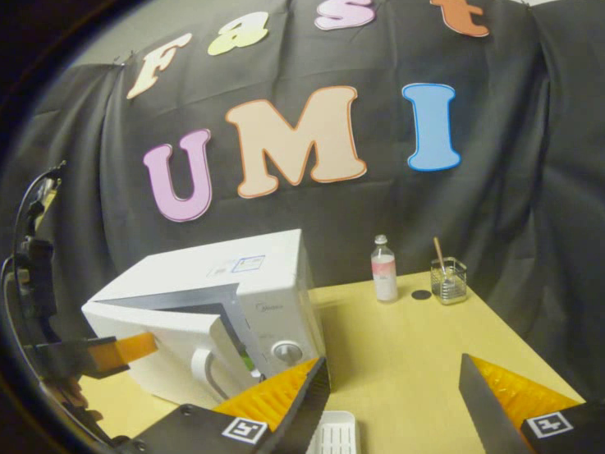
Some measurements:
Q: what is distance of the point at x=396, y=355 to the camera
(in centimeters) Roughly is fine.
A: Looking through the camera, the point at x=396, y=355 is about 42 cm away.
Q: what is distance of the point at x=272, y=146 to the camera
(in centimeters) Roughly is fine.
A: Looking through the camera, the point at x=272, y=146 is about 68 cm away.
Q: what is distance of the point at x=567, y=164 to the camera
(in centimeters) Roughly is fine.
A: Looking through the camera, the point at x=567, y=164 is about 44 cm away.
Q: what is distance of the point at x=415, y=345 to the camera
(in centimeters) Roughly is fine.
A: Looking through the camera, the point at x=415, y=345 is about 43 cm away.
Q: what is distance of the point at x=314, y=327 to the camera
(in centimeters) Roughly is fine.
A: Looking through the camera, the point at x=314, y=327 is about 39 cm away.
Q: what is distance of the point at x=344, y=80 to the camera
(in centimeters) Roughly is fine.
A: Looking through the camera, the point at x=344, y=80 is about 61 cm away.
